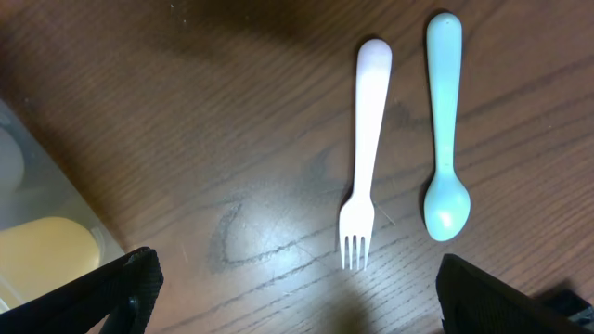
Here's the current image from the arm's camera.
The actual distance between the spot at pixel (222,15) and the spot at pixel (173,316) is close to 23.2 centimeters.
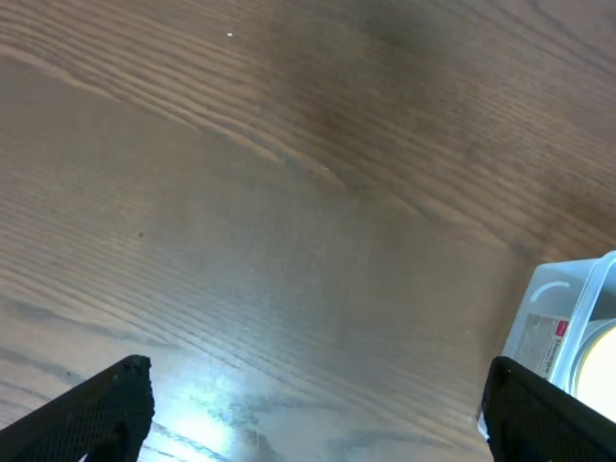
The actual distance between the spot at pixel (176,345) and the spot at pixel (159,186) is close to 13.7 centimeters.
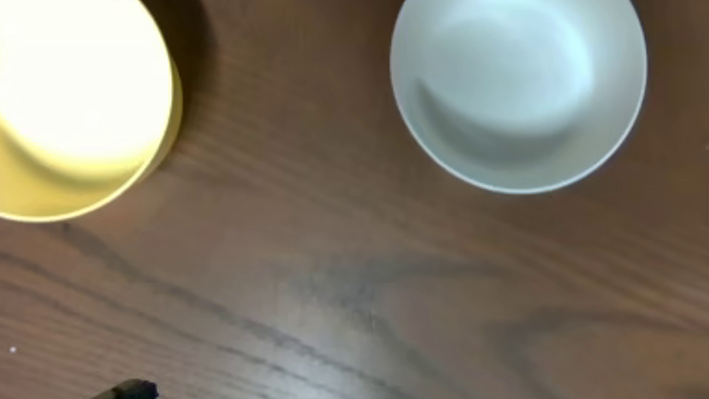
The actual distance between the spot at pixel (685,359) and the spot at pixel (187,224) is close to 27.8 centimeters.
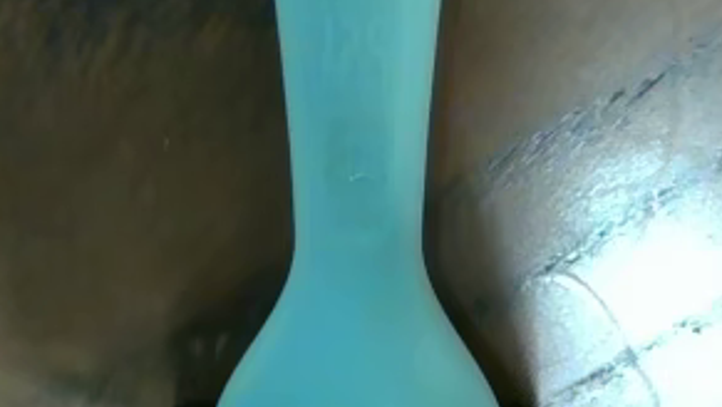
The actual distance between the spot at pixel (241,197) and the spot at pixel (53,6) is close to 2.5 centimeters.
